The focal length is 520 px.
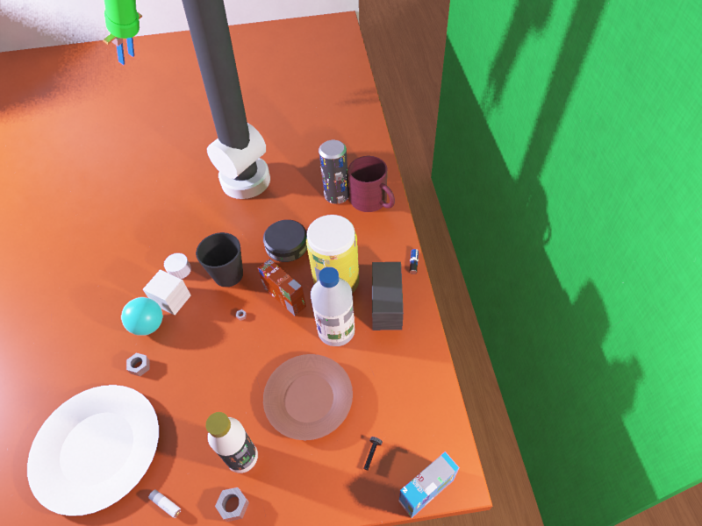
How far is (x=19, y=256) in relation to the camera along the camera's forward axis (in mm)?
1052

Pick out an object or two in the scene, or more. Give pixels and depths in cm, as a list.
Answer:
- cap (177, 266): 98.6 cm
- box (282, 287): 89.7 cm
- can (285, 240): 100.0 cm

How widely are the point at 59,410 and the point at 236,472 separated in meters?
0.313

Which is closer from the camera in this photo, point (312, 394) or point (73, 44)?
point (312, 394)

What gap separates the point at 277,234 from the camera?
101.0 cm

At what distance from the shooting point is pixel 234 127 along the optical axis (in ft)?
3.233

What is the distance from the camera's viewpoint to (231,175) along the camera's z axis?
1.068 metres

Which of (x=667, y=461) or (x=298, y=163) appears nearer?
(x=667, y=461)

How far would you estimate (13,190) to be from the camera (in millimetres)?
1164

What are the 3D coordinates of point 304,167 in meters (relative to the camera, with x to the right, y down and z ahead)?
(-0.105, -0.212, 1.165)

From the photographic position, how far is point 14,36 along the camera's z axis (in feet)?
4.833

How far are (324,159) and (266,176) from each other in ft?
0.566

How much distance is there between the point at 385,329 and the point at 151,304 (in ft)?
1.336

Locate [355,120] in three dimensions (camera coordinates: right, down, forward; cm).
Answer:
(1.2, -34.2, 125.3)

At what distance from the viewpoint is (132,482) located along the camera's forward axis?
771mm

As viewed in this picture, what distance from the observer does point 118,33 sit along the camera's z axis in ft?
3.259

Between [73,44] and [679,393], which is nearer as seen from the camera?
[679,393]

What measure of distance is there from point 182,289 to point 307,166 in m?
0.403
